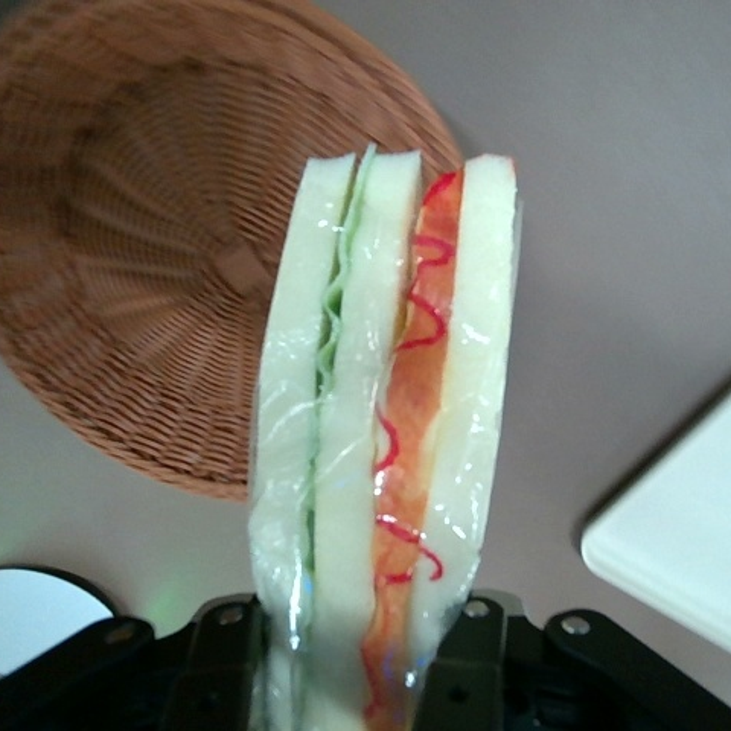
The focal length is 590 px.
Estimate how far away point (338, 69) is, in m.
0.27
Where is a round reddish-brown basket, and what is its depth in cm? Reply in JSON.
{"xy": [134, 136], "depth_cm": 31.9}
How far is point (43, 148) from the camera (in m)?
0.31
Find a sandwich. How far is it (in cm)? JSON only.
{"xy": [378, 399], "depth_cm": 11.4}
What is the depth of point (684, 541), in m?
0.45
